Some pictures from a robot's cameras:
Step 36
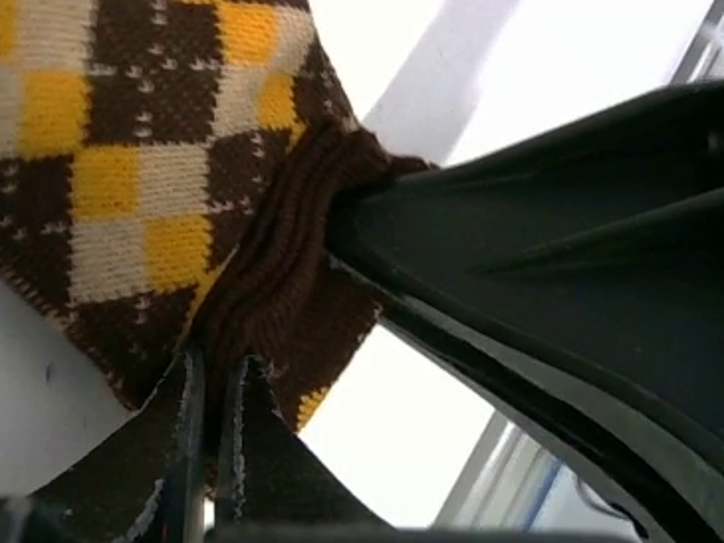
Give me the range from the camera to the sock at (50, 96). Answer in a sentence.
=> Relative to the camera, the sock at (50, 96) sits at a depth of 10.8cm.
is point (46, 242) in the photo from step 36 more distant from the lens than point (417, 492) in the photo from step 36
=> nope
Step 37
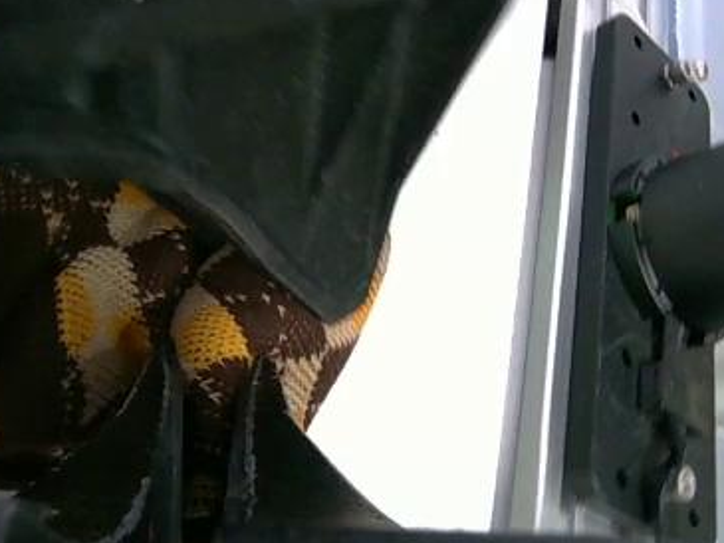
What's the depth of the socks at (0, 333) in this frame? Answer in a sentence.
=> The socks at (0, 333) has a depth from the camera of 12.9cm.
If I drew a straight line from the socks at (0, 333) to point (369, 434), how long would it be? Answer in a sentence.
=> From the socks at (0, 333) to point (369, 434) it is 10.1cm.
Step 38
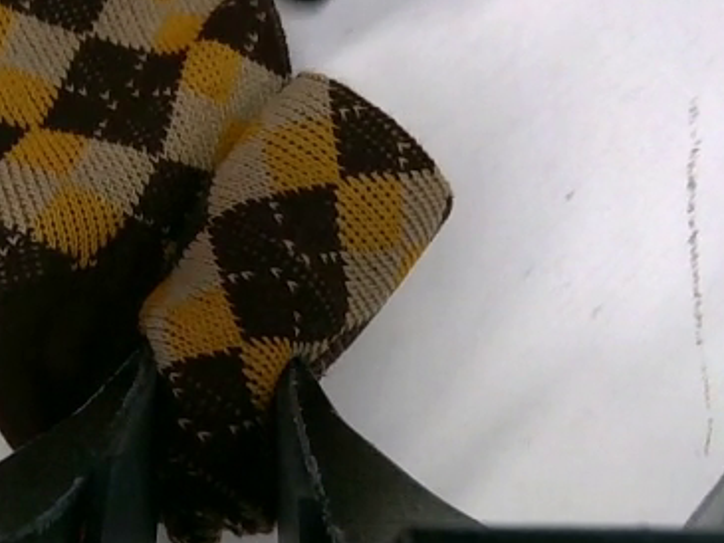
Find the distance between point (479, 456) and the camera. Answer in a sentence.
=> From the lens, point (479, 456) is about 19.6cm away.
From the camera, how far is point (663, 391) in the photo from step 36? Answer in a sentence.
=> The range from the camera to point (663, 391) in the photo from step 36 is 12.5cm.
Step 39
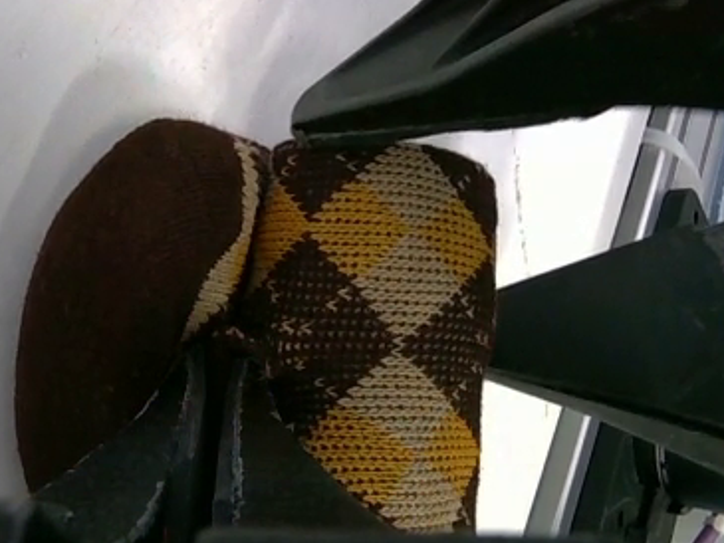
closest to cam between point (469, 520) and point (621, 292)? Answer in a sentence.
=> Between point (469, 520) and point (621, 292), the one more in the foreground is point (469, 520).
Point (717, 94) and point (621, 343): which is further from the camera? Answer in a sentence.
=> Checking point (717, 94) against point (621, 343), the farther from the camera turns out to be point (621, 343).
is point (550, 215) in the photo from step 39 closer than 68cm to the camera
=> yep
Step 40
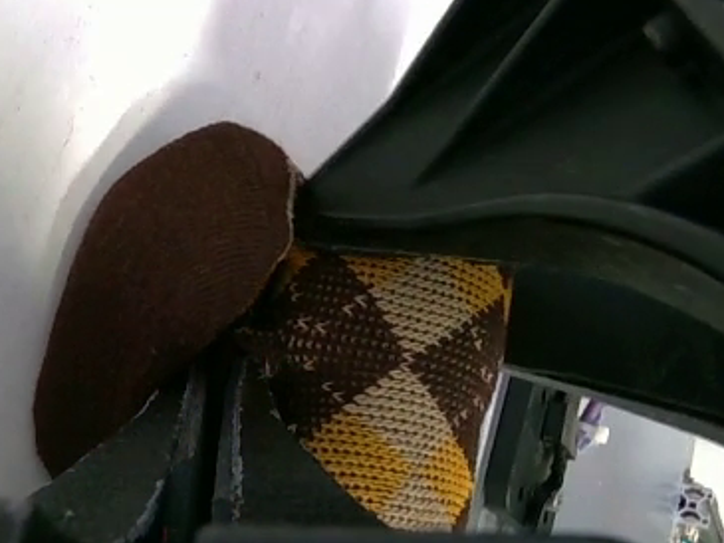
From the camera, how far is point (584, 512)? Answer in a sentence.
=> From the viewpoint of this photo, point (584, 512) is 44.0cm away.
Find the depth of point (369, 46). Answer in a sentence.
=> Looking through the camera, point (369, 46) is about 20.6cm away.
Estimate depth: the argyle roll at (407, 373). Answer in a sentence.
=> The estimated depth of the argyle roll at (407, 373) from the camera is 14.3cm.
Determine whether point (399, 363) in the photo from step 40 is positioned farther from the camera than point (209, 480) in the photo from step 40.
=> yep
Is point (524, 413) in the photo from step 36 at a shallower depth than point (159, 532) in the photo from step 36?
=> nope
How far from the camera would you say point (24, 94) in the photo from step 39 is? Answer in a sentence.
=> Point (24, 94) in the photo from step 39 has a depth from the camera of 12.8cm.
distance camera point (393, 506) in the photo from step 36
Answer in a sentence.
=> Point (393, 506) in the photo from step 36 lies at roughly 24.7cm from the camera.
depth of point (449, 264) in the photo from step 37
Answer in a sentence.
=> In camera coordinates, point (449, 264) in the photo from step 37 has a depth of 23.7cm.
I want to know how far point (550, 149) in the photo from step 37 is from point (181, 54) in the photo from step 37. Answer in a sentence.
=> The distance of point (550, 149) in the photo from step 37 from point (181, 54) in the photo from step 37 is about 22.7cm.
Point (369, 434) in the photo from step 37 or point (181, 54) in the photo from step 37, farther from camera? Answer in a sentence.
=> Between point (369, 434) in the photo from step 37 and point (181, 54) in the photo from step 37, the one lying at greater depth is point (369, 434) in the photo from step 37.
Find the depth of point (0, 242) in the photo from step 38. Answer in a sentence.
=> Point (0, 242) in the photo from step 38 is at a depth of 12.8cm.
